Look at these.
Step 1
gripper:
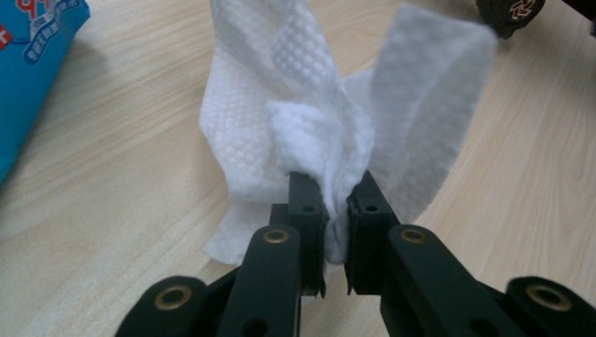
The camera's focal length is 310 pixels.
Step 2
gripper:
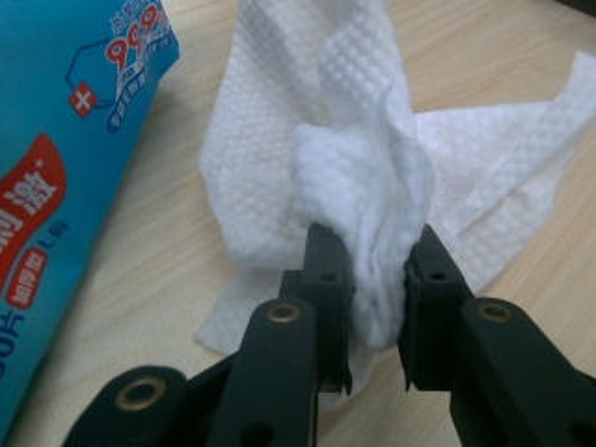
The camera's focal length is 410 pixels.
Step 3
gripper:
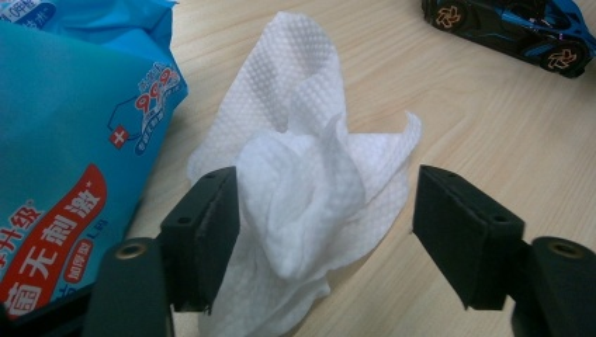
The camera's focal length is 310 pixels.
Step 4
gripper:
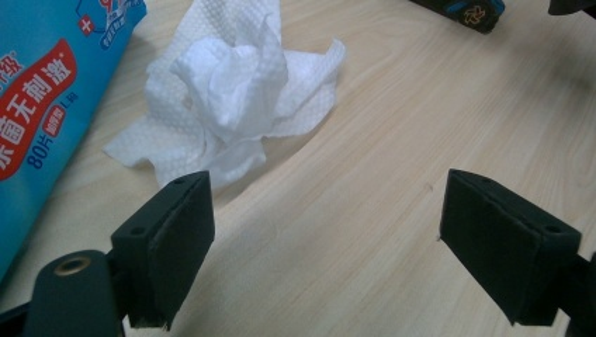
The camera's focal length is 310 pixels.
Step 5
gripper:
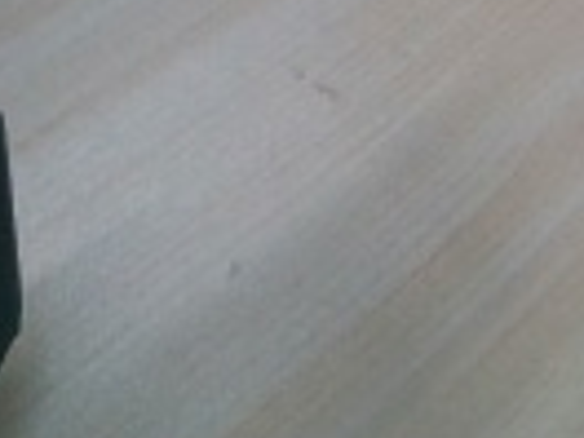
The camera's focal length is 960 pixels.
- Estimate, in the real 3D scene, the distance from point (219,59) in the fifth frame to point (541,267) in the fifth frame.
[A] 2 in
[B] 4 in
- [A] 2 in
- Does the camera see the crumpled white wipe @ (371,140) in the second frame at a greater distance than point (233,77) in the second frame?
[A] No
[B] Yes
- [A] No
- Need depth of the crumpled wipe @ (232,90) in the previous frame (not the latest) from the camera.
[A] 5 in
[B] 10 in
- [A] 5 in
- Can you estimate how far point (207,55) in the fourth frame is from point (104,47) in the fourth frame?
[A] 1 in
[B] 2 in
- [B] 2 in
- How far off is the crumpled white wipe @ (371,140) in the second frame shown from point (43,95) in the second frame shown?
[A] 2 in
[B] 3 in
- [B] 3 in
